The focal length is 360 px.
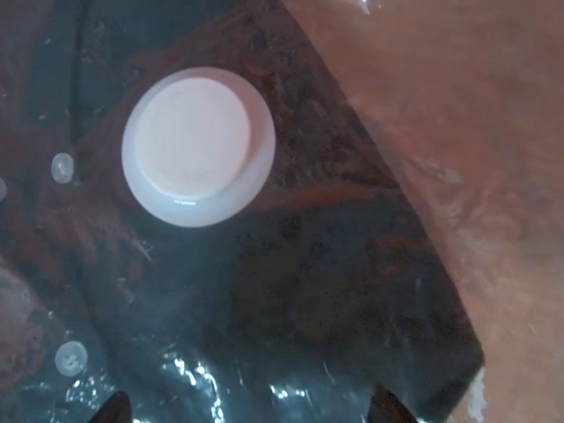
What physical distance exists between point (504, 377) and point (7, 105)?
241 mm

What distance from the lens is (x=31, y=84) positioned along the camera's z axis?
0.14 m

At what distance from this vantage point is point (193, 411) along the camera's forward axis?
13.3 cm

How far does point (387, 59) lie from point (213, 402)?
147 millimetres

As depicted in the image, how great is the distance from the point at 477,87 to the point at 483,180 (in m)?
0.04

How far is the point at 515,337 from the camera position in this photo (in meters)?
0.17

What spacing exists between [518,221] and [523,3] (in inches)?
3.24

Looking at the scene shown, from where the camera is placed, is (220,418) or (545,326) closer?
(220,418)

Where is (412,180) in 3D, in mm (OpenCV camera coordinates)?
(56, -12, 164)

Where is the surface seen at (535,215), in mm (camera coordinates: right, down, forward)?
(105, 2, 161)

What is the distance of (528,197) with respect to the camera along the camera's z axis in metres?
0.16

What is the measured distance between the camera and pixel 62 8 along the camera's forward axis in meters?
0.15

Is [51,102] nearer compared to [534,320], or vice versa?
[51,102]

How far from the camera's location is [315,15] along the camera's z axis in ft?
0.52

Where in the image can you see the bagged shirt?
(248, 312)

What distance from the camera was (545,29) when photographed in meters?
0.15

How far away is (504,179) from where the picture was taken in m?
0.16
